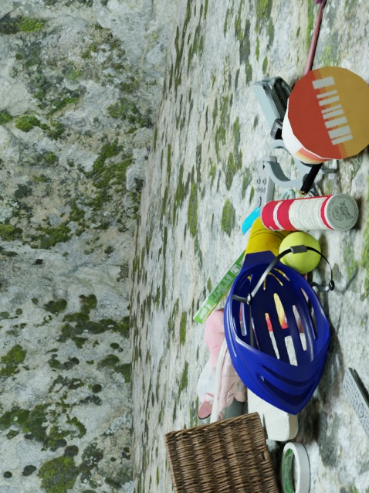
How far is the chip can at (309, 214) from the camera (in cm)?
106.5
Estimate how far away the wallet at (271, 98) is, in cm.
127.8
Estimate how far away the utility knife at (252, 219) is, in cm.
140.1
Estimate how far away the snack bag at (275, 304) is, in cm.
122.0
